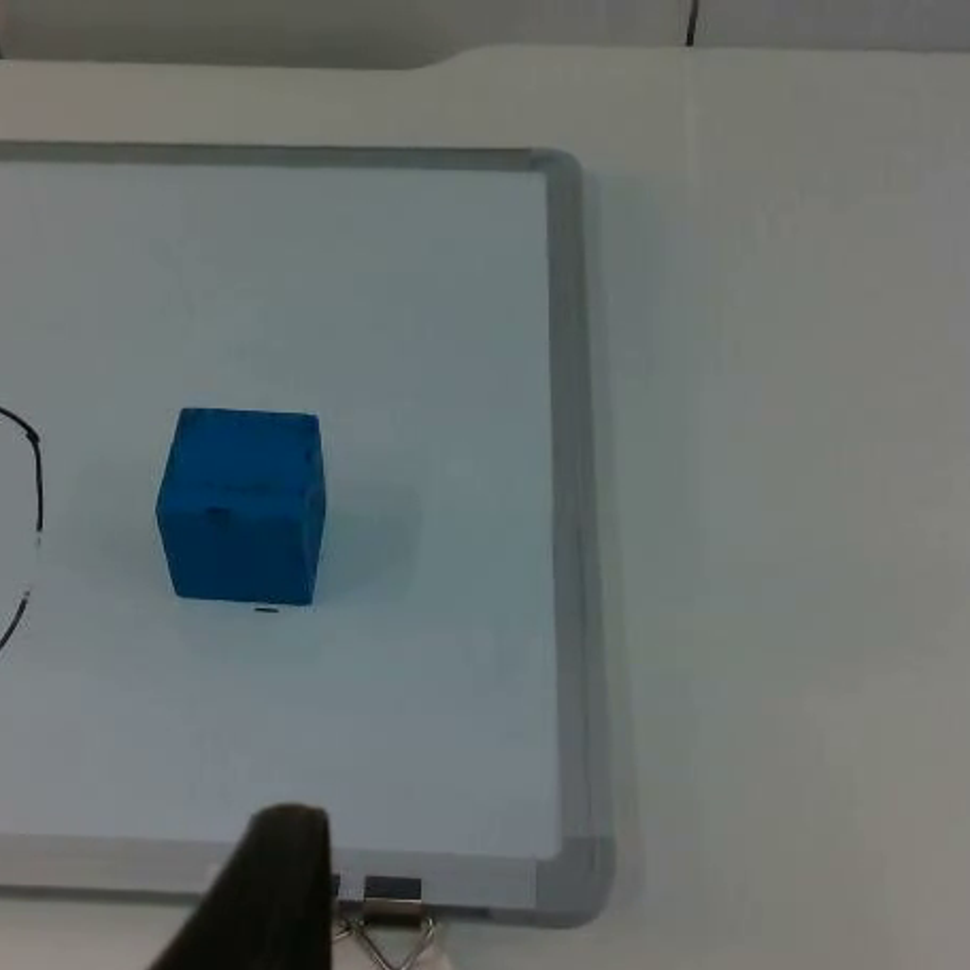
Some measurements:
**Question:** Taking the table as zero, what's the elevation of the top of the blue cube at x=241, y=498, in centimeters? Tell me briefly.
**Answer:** It reaches 5.8cm.

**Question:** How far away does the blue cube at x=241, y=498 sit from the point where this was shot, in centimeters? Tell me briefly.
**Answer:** About 42.7cm from the camera.

